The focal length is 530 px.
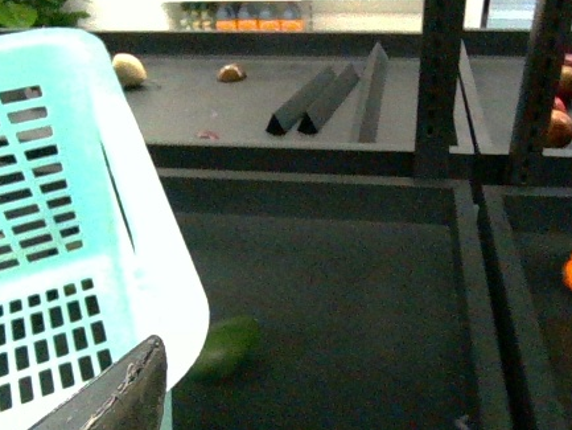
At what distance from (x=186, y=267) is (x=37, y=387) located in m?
0.231

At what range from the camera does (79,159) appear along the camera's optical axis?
1.313 feet

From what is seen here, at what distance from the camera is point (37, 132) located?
1.254 feet

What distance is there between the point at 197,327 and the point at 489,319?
17.09 inches

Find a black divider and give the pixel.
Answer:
(496, 355)

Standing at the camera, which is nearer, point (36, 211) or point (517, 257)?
point (36, 211)

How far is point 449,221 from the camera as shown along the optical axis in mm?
788

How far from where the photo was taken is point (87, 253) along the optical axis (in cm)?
45.6

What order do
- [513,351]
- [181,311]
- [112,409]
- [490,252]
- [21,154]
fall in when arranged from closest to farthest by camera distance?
[112,409], [181,311], [21,154], [513,351], [490,252]

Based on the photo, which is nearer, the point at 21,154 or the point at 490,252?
the point at 21,154

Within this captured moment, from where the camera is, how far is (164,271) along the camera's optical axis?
22.3cm

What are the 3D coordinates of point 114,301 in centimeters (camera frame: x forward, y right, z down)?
(43.4, -13.7, 6.9)

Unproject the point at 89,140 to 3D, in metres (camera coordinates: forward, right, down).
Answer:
(0.392, -0.139, -0.052)

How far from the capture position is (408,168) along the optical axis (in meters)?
0.822

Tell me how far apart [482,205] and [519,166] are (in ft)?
0.279

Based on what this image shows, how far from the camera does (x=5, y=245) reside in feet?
1.427

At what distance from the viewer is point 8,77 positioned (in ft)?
1.173

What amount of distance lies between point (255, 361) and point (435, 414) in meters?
0.193
